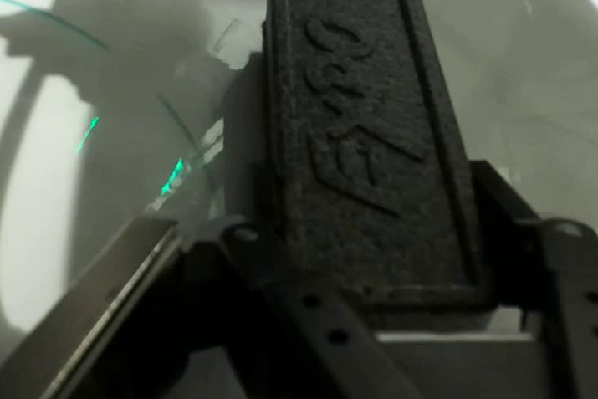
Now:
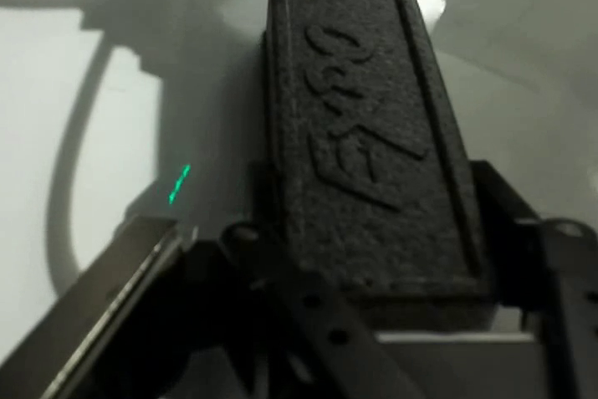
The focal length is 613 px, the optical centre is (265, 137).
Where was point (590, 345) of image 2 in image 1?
on the gripper
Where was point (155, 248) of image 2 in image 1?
on the gripper
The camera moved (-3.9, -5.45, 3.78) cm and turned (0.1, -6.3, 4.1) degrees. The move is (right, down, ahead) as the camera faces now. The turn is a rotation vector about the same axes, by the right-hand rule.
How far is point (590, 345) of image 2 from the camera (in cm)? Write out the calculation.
Same point in image 1: it moves with the camera, so can't triangulate
Depth by eye ≈ 8.4 cm
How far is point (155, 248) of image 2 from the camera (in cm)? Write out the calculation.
Same point in image 1: it moves with the camera, so can't triangulate
Depth by eye ≈ 11.4 cm
